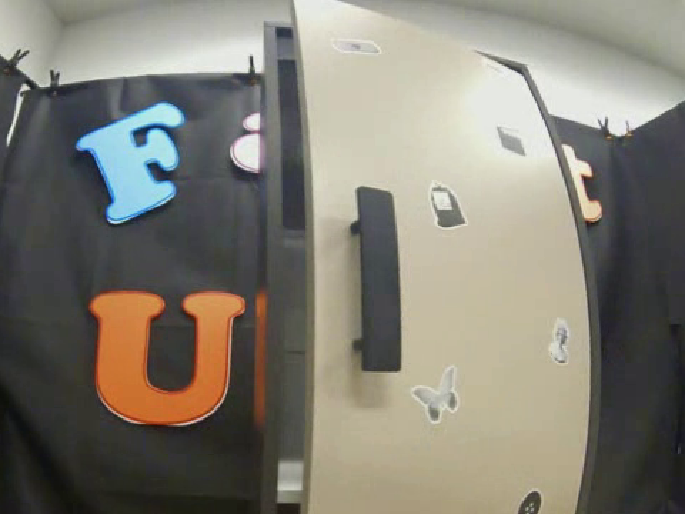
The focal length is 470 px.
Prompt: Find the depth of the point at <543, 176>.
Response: about 0.510m

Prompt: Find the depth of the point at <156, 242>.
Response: about 0.889m

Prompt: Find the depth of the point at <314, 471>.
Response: about 0.269m

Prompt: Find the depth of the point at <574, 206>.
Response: about 0.517m

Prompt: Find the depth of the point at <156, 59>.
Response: about 1.580m

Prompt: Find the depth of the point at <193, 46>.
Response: about 1.625m

